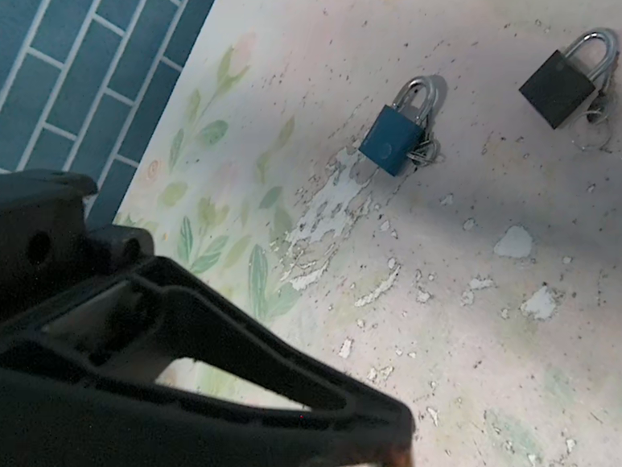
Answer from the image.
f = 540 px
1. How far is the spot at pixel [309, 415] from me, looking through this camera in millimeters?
110
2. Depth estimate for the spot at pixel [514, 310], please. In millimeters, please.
268
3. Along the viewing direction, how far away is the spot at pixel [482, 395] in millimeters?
268
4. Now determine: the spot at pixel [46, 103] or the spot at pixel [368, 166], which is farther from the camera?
spot at pixel [46, 103]
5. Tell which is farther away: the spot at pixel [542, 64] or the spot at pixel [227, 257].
spot at pixel [227, 257]
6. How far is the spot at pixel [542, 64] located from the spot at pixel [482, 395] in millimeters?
170
